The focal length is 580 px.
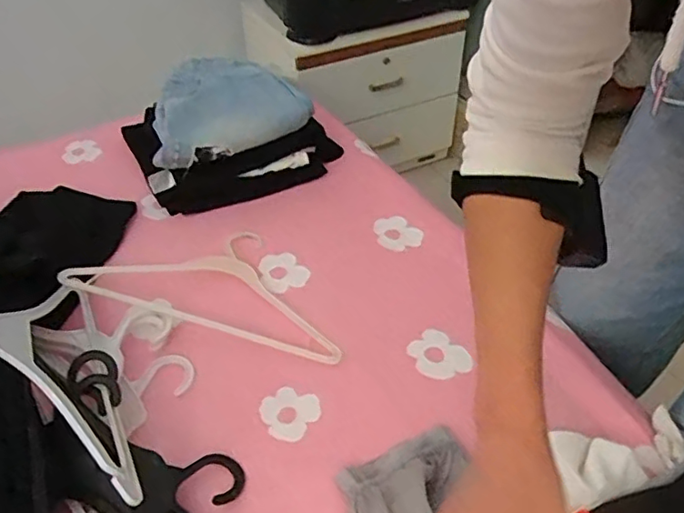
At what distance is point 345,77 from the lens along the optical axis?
59.68 inches

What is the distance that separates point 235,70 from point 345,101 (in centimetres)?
57.8

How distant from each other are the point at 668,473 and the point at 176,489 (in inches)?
19.19

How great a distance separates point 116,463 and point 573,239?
0.439m

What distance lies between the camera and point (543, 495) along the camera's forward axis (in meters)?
0.343

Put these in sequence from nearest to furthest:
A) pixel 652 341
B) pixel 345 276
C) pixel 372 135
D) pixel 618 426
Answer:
pixel 618 426
pixel 652 341
pixel 345 276
pixel 372 135

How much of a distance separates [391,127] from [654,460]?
124.9cm

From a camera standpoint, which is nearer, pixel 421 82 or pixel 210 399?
pixel 210 399

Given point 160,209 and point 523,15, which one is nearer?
point 523,15

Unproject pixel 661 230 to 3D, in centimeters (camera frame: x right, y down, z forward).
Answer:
(33.4, -2.7, 62.1)

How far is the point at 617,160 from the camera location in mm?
675

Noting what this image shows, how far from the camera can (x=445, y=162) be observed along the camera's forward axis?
1.833 meters

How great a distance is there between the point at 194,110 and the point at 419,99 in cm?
94.1

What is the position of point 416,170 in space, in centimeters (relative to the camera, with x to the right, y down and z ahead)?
(23.1, -26.9, 183.2)

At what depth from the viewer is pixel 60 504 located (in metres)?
0.557

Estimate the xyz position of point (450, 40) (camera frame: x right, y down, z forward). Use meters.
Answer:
(0.312, -0.622, 1.688)

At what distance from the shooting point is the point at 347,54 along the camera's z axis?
59.19 inches

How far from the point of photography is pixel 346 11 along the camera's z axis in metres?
1.517

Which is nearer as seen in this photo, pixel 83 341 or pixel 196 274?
pixel 83 341

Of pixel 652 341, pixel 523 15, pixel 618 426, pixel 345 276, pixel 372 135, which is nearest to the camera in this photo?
pixel 523 15

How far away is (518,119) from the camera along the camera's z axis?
0.386 metres

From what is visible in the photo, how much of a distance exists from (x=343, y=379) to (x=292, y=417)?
0.118 m

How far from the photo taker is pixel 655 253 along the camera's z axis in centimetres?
64.0
